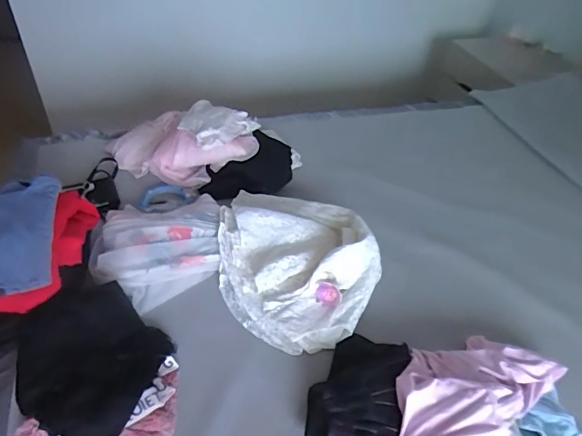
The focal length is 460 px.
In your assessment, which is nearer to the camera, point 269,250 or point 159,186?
point 269,250

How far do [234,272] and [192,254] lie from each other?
0.355 feet

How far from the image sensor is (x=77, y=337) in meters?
0.827

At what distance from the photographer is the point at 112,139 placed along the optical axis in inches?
54.03

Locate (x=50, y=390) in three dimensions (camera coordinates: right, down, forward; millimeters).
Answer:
(-424, 305, 777)

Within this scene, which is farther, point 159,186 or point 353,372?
point 159,186

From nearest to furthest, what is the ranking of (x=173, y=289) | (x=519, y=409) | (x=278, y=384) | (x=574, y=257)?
1. (x=519, y=409)
2. (x=278, y=384)
3. (x=173, y=289)
4. (x=574, y=257)

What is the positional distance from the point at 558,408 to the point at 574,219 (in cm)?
62.7

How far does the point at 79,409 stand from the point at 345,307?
1.734 ft

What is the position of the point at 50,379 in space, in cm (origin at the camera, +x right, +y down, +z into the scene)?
(-43.0, 28.9, 78.7)

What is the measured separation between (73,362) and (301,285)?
47.4 centimetres

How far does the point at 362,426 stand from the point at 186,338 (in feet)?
1.303

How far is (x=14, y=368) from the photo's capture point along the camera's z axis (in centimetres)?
82.3

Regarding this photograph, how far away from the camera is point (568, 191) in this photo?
1.359 metres

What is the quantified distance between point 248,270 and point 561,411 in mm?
649

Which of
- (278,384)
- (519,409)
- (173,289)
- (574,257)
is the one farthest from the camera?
(574,257)

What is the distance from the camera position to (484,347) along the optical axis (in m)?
0.900

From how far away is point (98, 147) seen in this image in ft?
4.471

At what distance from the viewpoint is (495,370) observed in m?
0.833

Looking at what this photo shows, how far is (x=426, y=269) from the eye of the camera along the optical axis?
3.654 ft

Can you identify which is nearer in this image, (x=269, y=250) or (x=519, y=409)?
(x=519, y=409)

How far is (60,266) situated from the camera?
93.4 centimetres

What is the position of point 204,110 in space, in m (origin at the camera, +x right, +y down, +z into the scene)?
(-0.241, -0.296, 1.271)
